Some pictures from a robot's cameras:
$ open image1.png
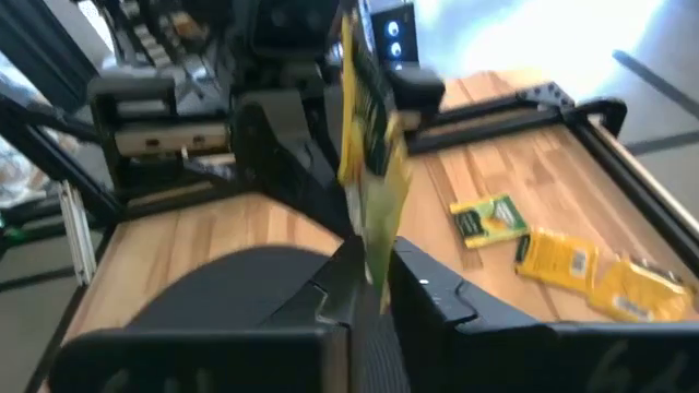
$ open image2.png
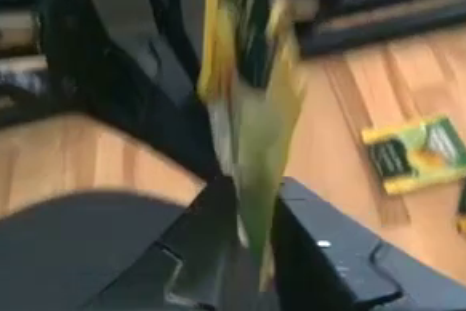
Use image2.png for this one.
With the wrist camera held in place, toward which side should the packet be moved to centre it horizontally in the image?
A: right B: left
B
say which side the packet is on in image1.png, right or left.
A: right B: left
A
